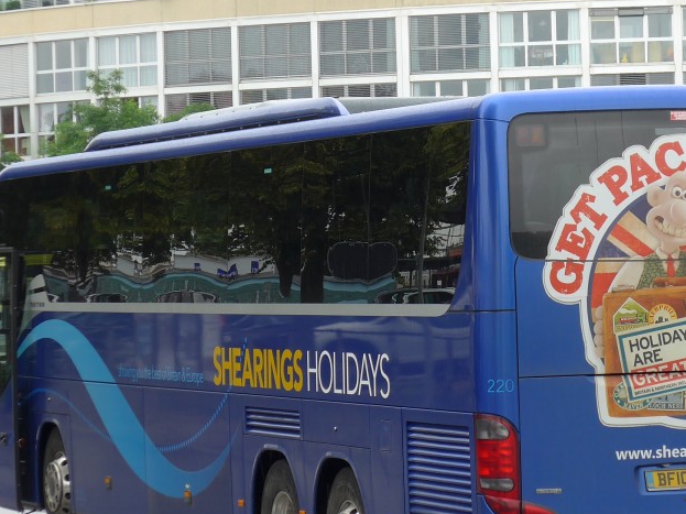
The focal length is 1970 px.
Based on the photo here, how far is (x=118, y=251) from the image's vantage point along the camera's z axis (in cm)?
1515

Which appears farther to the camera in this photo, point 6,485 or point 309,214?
point 6,485

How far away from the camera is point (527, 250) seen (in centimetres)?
1037

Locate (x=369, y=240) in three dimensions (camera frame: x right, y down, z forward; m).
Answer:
(0.16, -0.10, 11.56)

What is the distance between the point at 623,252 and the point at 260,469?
3.69 m

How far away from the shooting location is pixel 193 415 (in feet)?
46.3

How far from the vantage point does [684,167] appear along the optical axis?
10627 mm

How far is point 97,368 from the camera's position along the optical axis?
15.8 m

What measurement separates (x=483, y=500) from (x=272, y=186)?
3210 millimetres

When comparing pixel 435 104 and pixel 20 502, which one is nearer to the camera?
pixel 435 104

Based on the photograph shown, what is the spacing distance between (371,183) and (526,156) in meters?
1.44

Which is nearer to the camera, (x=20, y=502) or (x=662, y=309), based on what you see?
(x=662, y=309)

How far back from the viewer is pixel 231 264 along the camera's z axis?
525 inches

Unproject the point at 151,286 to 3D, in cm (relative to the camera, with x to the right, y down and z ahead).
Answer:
(-141, 22, 1461)

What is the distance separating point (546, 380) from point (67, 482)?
7.27 metres

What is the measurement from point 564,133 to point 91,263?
615cm

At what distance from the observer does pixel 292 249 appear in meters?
12.5

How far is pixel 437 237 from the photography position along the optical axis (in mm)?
10792

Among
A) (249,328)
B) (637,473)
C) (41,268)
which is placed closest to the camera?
(637,473)

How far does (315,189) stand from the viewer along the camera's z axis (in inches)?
484

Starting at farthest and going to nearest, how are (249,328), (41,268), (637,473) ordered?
1. (41,268)
2. (249,328)
3. (637,473)

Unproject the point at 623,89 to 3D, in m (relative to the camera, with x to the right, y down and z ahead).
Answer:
(1.52, -0.91, 10.56)

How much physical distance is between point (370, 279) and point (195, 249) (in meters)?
2.62
